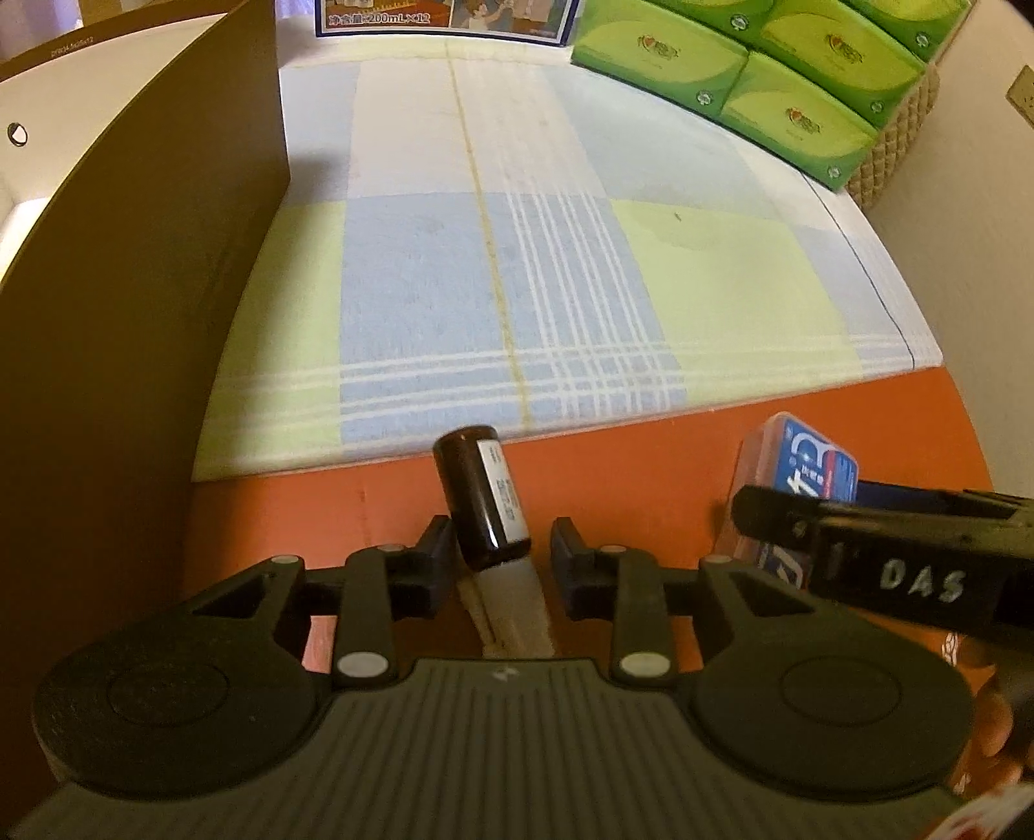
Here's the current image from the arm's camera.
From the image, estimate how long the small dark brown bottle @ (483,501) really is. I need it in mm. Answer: 45 mm.
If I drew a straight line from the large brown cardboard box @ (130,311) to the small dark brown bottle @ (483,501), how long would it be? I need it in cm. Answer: 12.1 cm.
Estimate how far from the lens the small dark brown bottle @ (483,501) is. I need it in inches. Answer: 5.8 in.
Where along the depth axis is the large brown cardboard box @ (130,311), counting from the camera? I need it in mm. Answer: 103 mm.
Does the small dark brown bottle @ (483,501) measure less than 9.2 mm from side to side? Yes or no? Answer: No.
